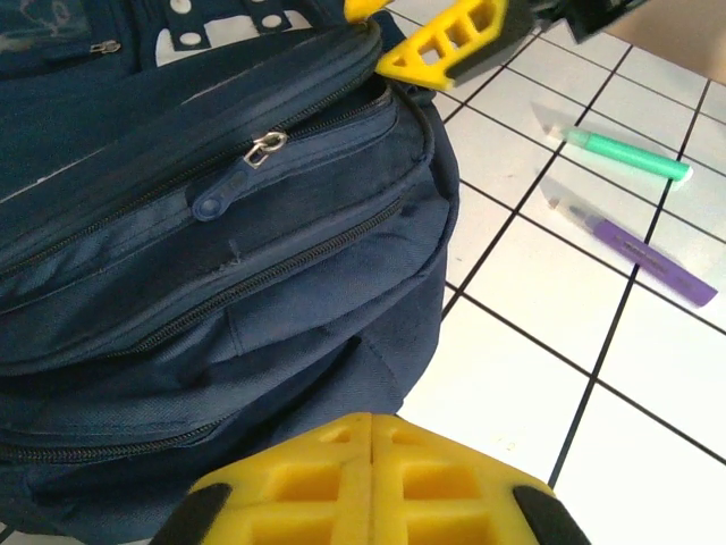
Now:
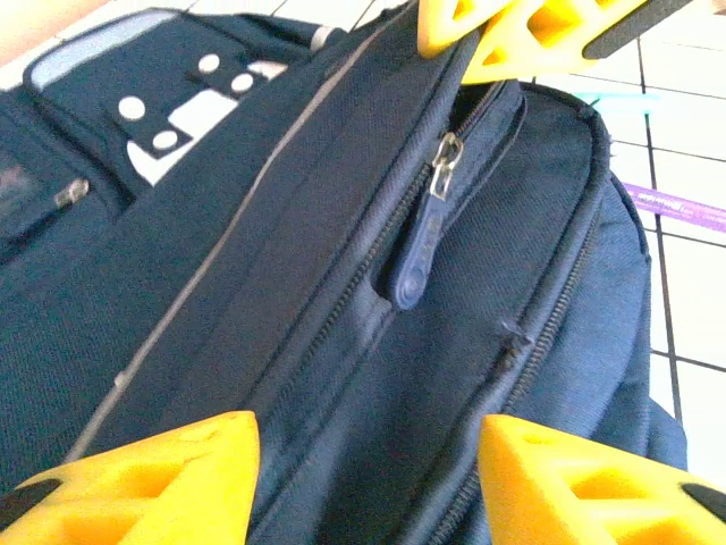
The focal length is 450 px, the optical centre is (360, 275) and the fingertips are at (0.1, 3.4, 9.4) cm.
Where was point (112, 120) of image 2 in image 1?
[162, 7]
